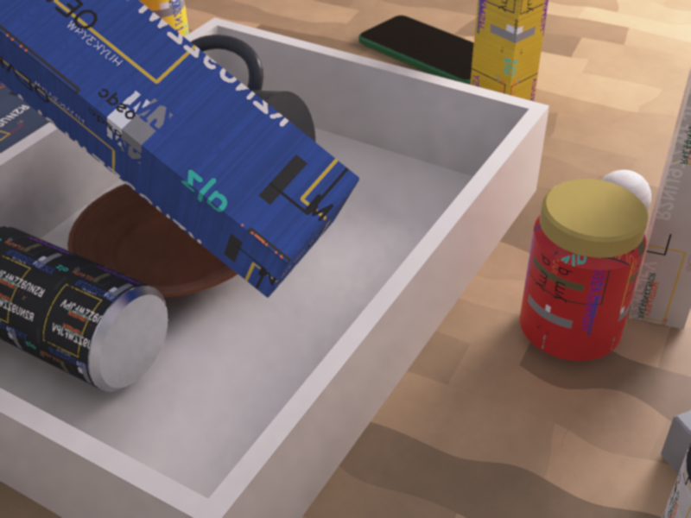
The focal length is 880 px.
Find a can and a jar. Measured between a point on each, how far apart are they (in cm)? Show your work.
Can: pixel (78, 312), depth: about 49.3 cm
Jar: pixel (583, 268), depth: about 49.4 cm
Difference in the image plane: about 28.3 cm
Depth difference = 49.4 - 49.3 = 0.1 cm
Total distance = sqrt(difference in the image plane^2 + depth difference^2) = sqrt(28.3^2 + 0.1^2) = 28.3 cm
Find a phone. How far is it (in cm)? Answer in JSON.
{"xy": [422, 47], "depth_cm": 85.1}
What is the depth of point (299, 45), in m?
0.713
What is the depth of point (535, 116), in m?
0.626
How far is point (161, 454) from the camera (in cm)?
49.4
